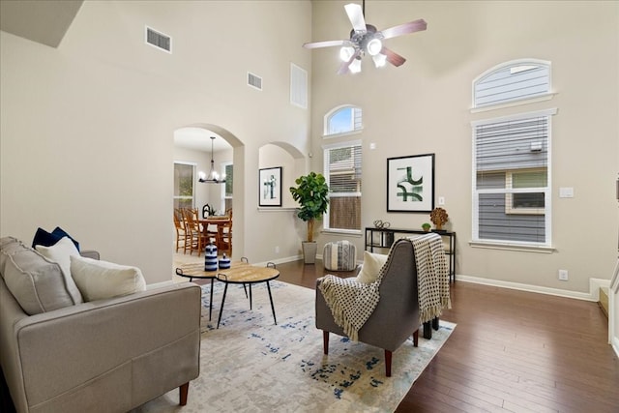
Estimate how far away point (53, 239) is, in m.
2.389
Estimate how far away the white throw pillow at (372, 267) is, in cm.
230.1
